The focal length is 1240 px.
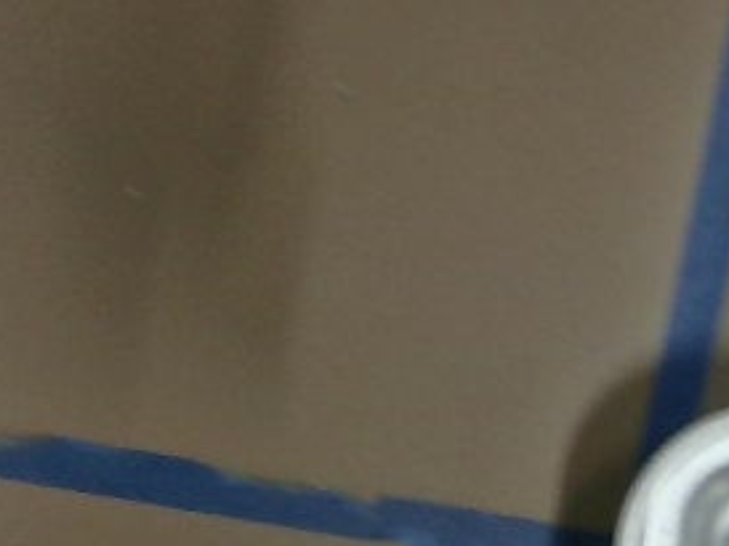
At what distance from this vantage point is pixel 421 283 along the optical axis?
22.3 centimetres

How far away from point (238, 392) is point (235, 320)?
14 millimetres

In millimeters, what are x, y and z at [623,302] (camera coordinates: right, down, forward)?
(47, 5, 223)

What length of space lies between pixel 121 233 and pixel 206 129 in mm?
24

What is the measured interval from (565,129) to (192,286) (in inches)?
2.82

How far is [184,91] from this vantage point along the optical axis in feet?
0.70

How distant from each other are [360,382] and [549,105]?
61mm

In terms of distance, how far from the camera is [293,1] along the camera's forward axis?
21.2 cm

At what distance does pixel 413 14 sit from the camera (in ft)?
0.69

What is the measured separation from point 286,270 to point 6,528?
71 mm

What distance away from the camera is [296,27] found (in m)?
0.21

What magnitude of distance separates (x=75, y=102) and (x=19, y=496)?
0.240 ft

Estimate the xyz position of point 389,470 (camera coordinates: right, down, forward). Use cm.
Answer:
(0.5, 3.7, 23.1)

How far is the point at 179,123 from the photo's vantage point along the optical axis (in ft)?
0.71

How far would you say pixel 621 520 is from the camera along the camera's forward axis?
0.750 ft

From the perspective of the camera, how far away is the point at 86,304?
0.22 metres

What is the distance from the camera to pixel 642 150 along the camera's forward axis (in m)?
0.22

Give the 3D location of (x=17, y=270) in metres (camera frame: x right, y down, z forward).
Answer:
(-0.060, 0.000, 0.222)
